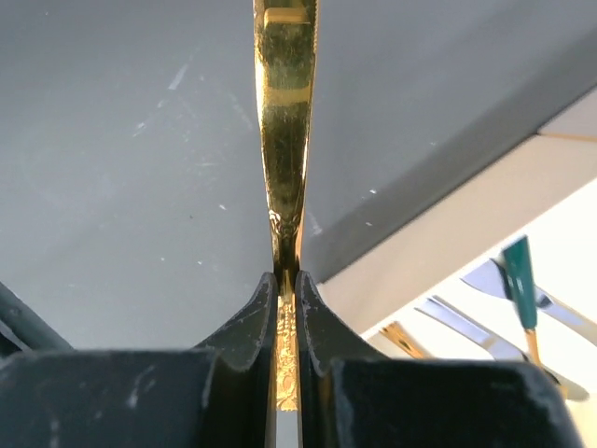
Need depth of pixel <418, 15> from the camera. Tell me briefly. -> The distance between the lens and pixel <418, 15> is 7.7 in.
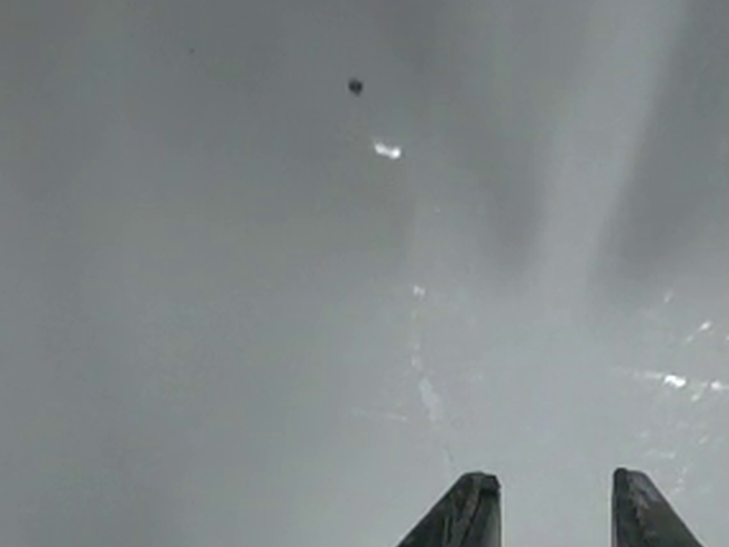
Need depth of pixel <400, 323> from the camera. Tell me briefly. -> The distance between the lens and pixel <400, 323> is 7.1 in.
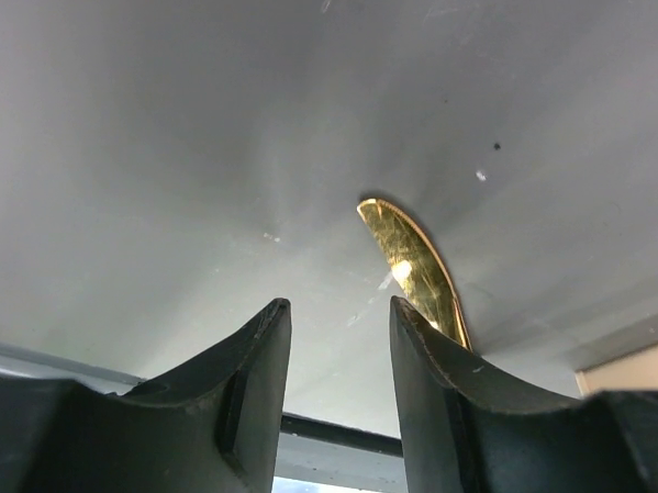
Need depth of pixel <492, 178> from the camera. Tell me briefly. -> The distance between the lens and pixel <492, 178> is 5.2 in.
